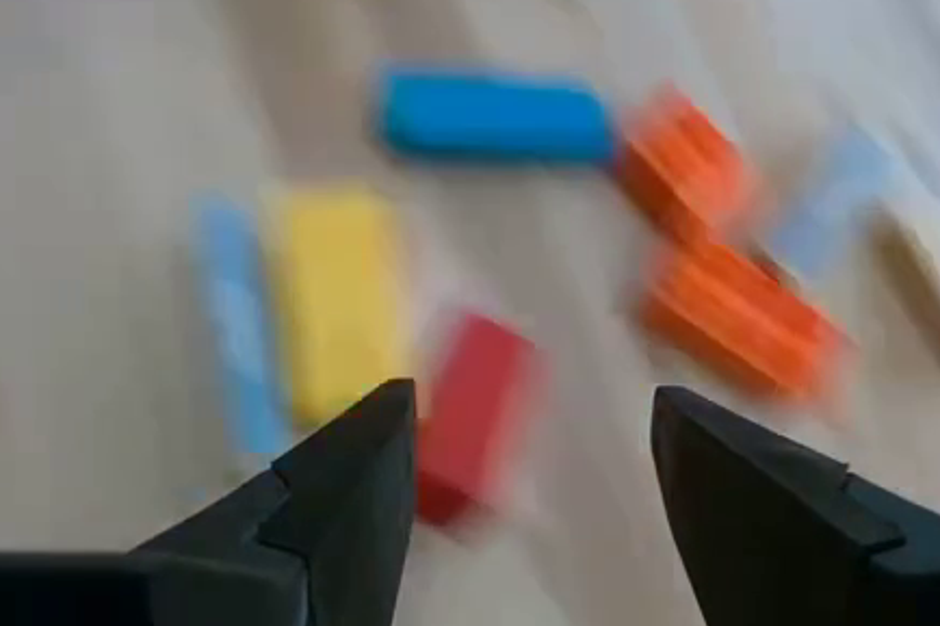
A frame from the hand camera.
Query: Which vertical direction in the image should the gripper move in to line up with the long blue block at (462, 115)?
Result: up
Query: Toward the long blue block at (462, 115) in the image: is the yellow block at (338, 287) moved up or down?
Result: up
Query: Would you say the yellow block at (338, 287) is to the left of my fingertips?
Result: yes
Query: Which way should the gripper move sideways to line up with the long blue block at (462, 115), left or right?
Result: left
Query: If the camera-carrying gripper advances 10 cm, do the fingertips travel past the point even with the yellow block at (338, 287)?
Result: yes
